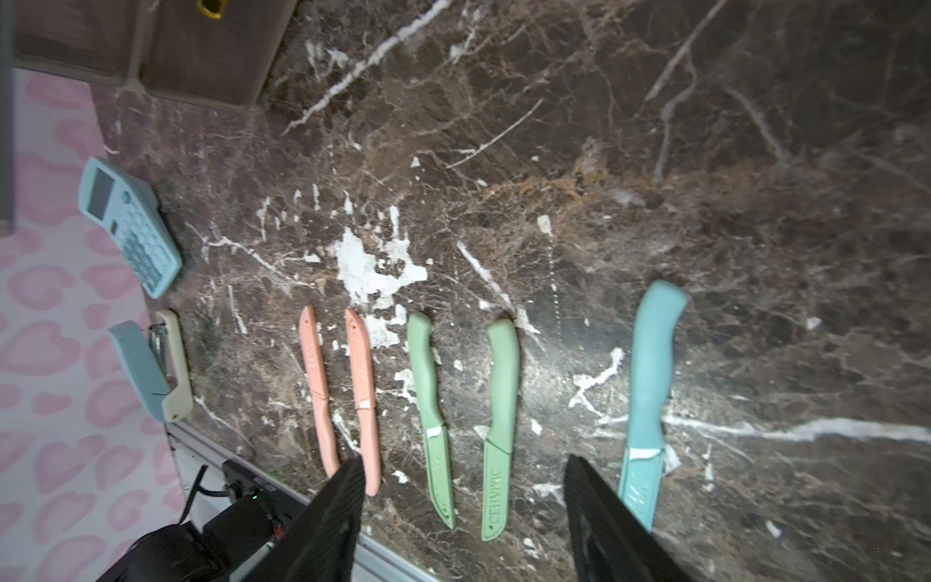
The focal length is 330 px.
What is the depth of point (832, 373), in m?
0.139
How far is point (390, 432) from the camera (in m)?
0.289
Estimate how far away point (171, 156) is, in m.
0.373
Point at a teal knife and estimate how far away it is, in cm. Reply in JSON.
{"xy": [418, 322], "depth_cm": 23.4}
